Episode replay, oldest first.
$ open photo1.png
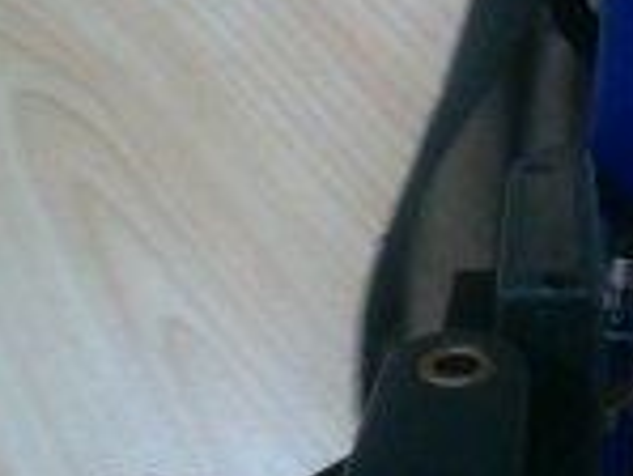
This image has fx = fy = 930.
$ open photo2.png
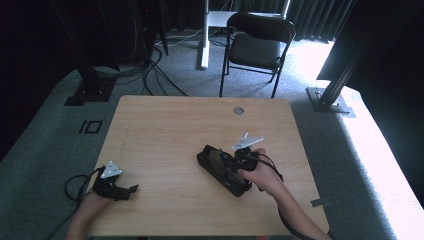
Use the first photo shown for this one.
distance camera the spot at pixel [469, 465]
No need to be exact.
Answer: ~6 centimeters
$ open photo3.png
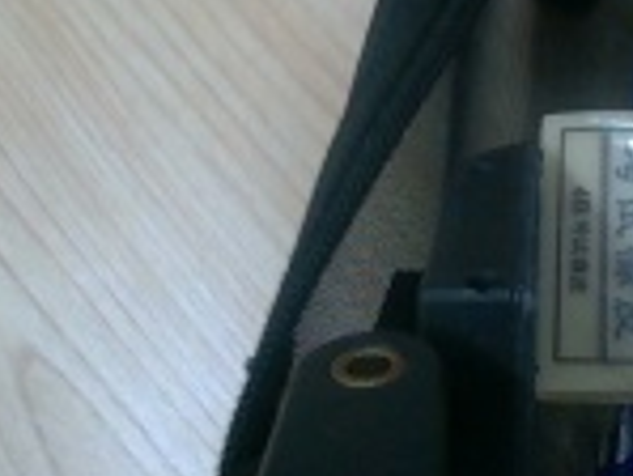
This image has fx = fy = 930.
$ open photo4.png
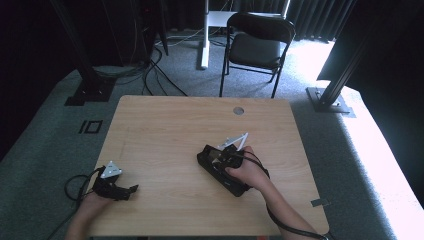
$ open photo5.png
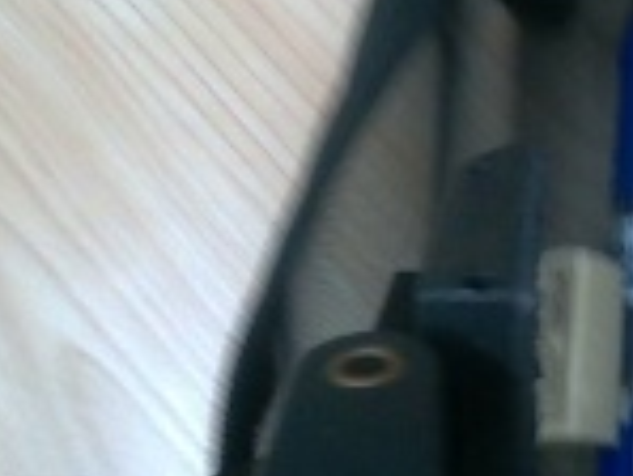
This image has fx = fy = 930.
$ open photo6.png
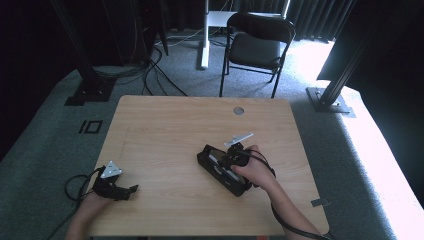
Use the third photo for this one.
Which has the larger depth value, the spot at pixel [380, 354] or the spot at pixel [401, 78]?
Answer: The spot at pixel [401, 78]
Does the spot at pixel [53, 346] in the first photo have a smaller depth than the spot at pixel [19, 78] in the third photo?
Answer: No
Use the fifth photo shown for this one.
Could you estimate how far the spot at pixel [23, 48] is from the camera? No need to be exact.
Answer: ~25 centimeters
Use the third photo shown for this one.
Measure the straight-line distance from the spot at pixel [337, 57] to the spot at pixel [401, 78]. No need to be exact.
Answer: ~10 centimeters
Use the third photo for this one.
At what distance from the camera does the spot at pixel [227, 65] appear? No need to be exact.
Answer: ~20 centimeters
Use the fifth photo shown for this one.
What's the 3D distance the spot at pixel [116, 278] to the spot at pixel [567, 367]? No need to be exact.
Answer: ~10 centimeters
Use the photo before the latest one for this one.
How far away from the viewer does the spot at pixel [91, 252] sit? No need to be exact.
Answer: ~22 centimeters
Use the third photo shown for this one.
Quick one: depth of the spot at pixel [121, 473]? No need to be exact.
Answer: ~18 centimeters
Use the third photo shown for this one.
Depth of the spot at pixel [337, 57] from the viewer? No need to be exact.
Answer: ~19 centimeters
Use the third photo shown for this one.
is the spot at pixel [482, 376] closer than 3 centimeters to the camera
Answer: No
